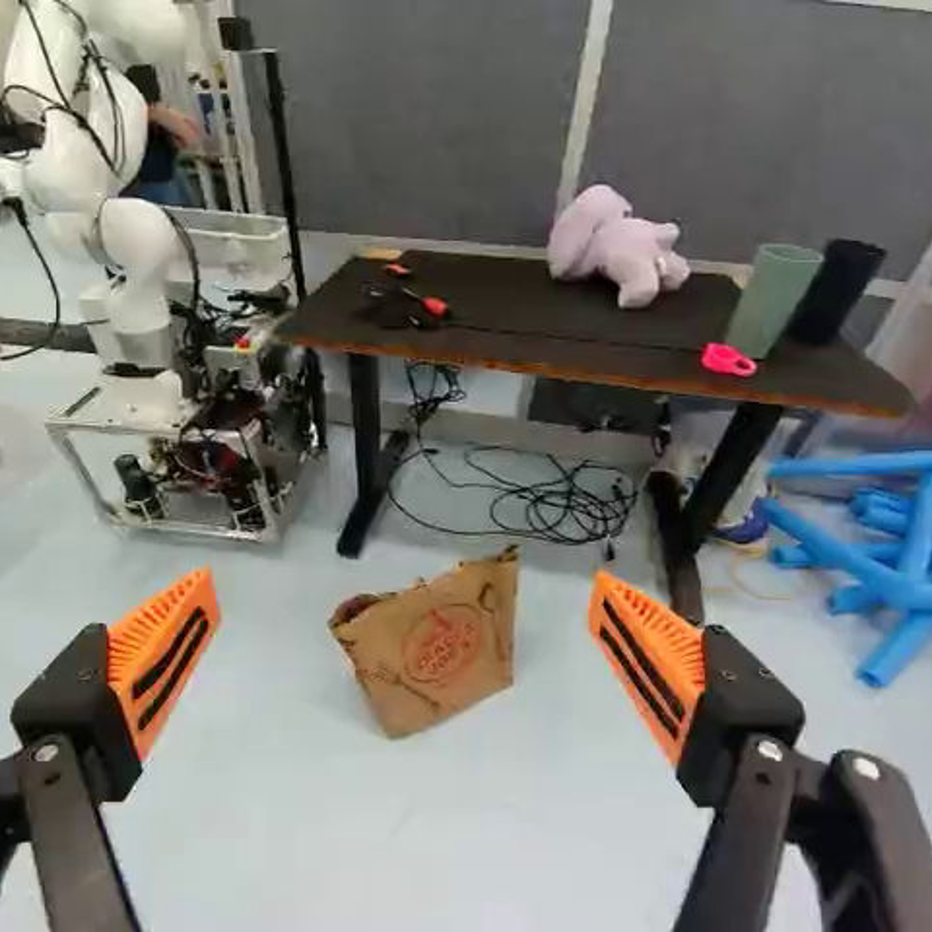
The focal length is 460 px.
i wonder if the green cup near (785,270) is wider than 4 cm
=> yes
